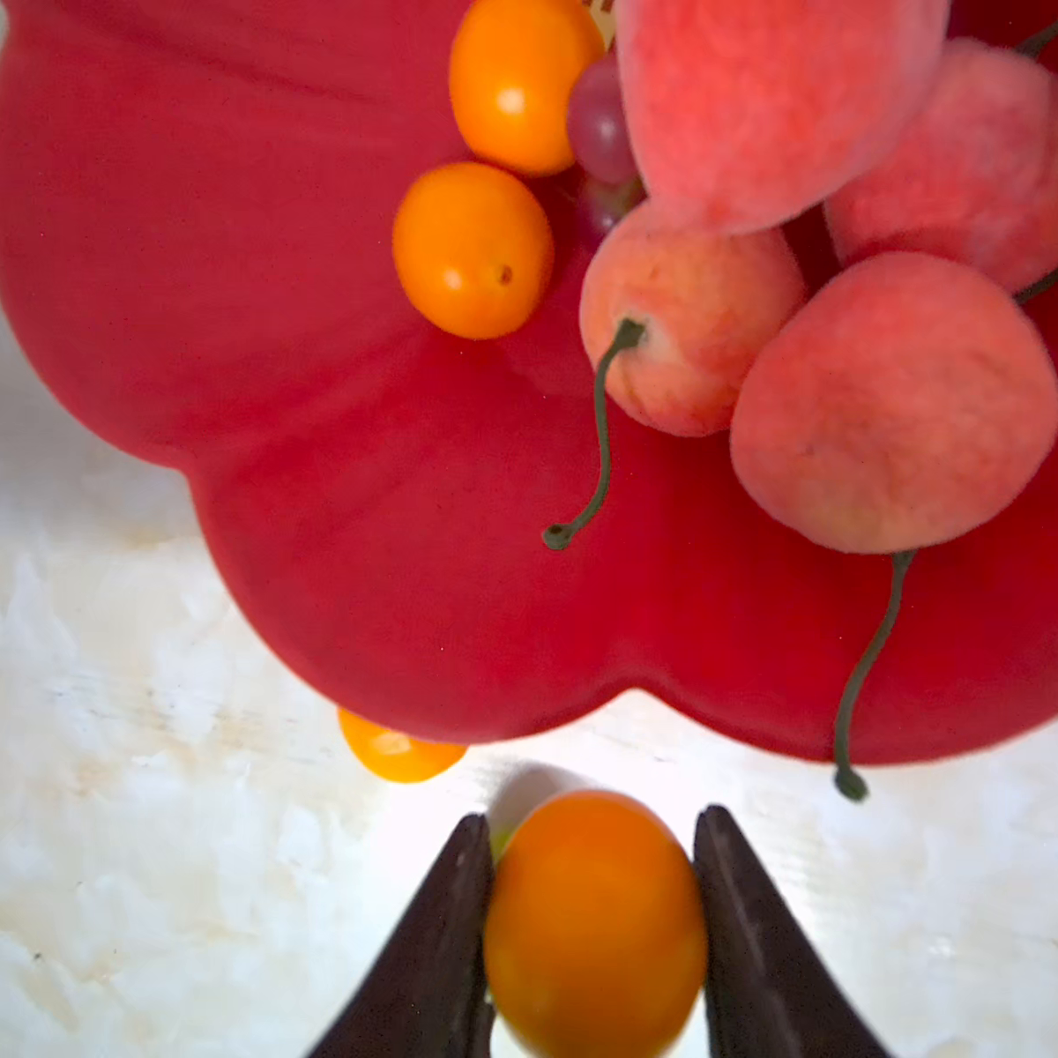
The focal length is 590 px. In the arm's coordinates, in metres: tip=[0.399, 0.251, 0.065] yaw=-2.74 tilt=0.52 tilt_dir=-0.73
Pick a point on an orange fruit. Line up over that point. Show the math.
Orange fruit: at (596, 916)
Going straight down, the gripper lands at: (589, 841)
Offset right in the picture ≈ 0.005 m
Offset up in the picture ≈ 0.000 m
Picture right, in the arm's axes = (cos(yaw), sin(yaw)) = (cos(-2.74), sin(-2.74)) = (-0.920, -0.391)
Picture up, in the arm's axes = (-sin(yaw), cos(yaw)) = (0.391, -0.920)
Move = offset right × picture right + offset up × picture up = 0.005 × (-0.920, -0.391) + 0.000 × (0.391, -0.920) = (-0.005, -0.002) m
Goal = tip + move = (0.399, 0.251) + (-0.005, -0.002) = (0.394, 0.249) m
Distance to move = √((-0.005)² + (-0.002)²) = 0.005 m
Lined up before moving (within 0.02 m)? 0.005 < 0.02, so yes
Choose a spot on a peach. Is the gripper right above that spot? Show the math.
Peach: at (902, 402)
Going straight down, the gripper lands at: (589, 841)
Offset right in the picture ≈ 0.044 m
Offset up in the picture ≈ 0.063 m
Picture right, in the arm's axes = (cos(yaw), sin(yaw)) = (cos(-2.74), sin(-2.74)) = (-0.920, -0.391)
Picture up, in the arm's axes = (-sin(yaw), cos(yaw)) = (0.391, -0.920)
Move = offset right × picture right + offset up × picture up = 0.044 × (-0.920, -0.391) + 0.063 × (0.391, -0.920) = (-0.016, -0.075) m
Goal = tip + move = (0.399, 0.251) + (-0.016, -0.075) = (0.383, 0.176) m
Distance to move = √((-0.016)² + (-0.075)²) = 0.077 m
Lined up (within 0.02 m)? 0.077 ≥ 0.02, so no
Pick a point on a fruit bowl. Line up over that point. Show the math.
Fruit bowl: at (208, 145)
Going straight down, the gripper lands at: (589, 841)
Offset right in the picture ≈ -0.087 m
Offset up in the picture ≈ 0.124 m
Picture right, in the arm's axes = (cos(yaw), sin(yaw)) = (cos(-2.74), sin(-2.74)) = (-0.920, -0.391)
Picture up, in the arm's axes = (-sin(yaw), cos(yaw)) = (0.391, -0.920)
Move = offset right × picture right + offset up × picture up = -0.087 × (-0.920, -0.391) + 0.124 × (0.391, -0.920) = (0.129, -0.080) m
Goal = tip + move = (0.399, 0.251) + (0.129, -0.080) = (0.528, 0.171) m
Distance to move = √(0.129² + (-0.080)²) = 0.152 m
Lined up before moving (within 0.02 m)? 0.152 ≥ 0.02, so no
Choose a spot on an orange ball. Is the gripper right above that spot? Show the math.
Orange ball: at (473, 233)
Going straight down, the gripper lands at: (589, 841)
Offset right in the picture ≈ -0.026 m
Offset up in the picture ≈ 0.099 m
Picture right, in the arm's axes = (cos(yaw), sin(yaw)) = (cos(-2.74), sin(-2.74)) = (-0.920, -0.391)
Picture up, in the arm's axes = (-sin(yaw), cos(yaw)) = (0.391, -0.920)
Move = offset right × picture right + offset up × picture up = -0.026 × (-0.920, -0.391) + 0.099 × (0.391, -0.920) = (0.063, -0.081) m
Goal = tip + move = (0.399, 0.251) + (0.063, -0.081) = (0.462, 0.170) m
Distance to move = √(0.063² + (-0.081)²) = 0.103 m
Lined up (within 0.02 m)? 0.103 ≥ 0.02, so no
